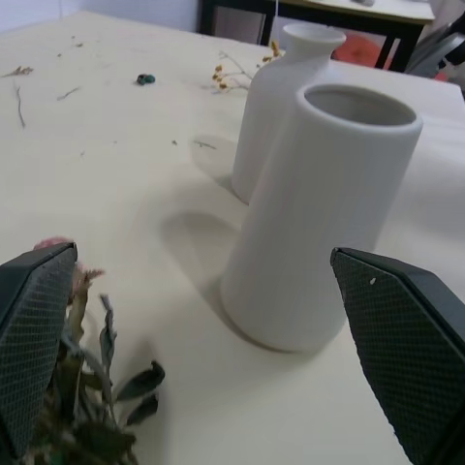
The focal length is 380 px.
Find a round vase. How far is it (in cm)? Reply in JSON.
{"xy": [335, 169], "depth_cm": 16.6}
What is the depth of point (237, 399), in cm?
19.6
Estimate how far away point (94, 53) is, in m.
0.677
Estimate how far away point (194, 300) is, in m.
0.246
